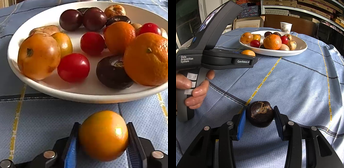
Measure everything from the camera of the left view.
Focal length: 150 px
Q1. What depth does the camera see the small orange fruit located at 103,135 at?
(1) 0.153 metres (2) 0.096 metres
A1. (2)

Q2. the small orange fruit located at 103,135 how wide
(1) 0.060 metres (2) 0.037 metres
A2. (2)

